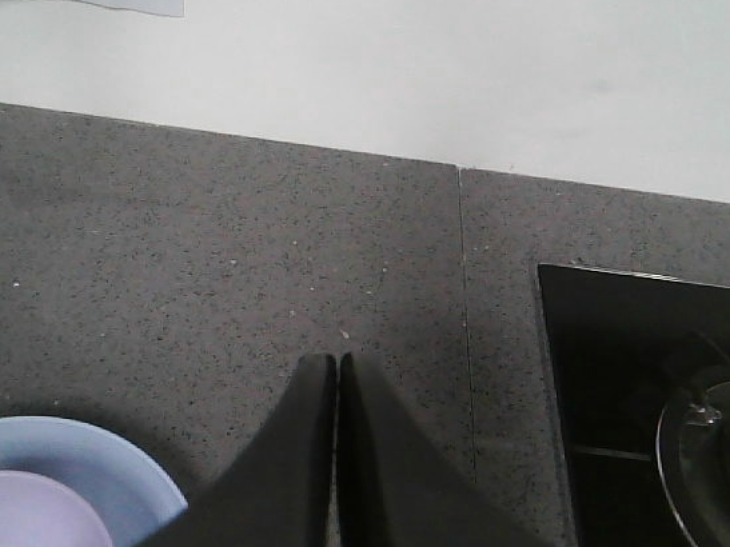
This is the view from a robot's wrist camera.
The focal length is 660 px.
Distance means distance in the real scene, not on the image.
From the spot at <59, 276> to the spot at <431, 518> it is 45.9 cm.
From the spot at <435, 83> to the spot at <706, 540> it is 35.9 cm.
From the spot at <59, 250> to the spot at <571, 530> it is 39.4 cm.
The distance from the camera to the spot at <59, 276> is 47.1 cm.
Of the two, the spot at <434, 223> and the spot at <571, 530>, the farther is the spot at <434, 223>.
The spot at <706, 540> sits 40.8 cm from the camera.
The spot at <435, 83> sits 52.5 cm from the camera.
